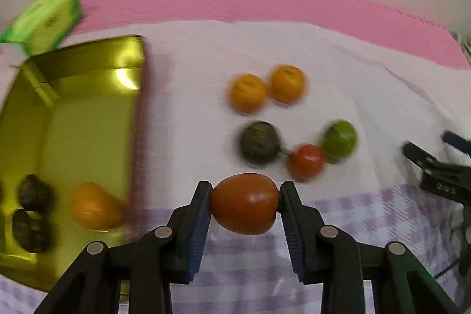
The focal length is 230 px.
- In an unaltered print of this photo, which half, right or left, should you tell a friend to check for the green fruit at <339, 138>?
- right
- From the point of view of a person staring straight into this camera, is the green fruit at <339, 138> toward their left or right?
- left
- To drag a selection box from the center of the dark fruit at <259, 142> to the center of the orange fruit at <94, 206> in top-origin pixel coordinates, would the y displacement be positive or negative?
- positive
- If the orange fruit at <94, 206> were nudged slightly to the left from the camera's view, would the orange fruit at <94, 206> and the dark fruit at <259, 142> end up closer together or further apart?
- further apart
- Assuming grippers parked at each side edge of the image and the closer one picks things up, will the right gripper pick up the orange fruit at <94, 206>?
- no
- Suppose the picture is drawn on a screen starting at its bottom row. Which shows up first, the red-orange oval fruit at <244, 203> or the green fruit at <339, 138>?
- the red-orange oval fruit
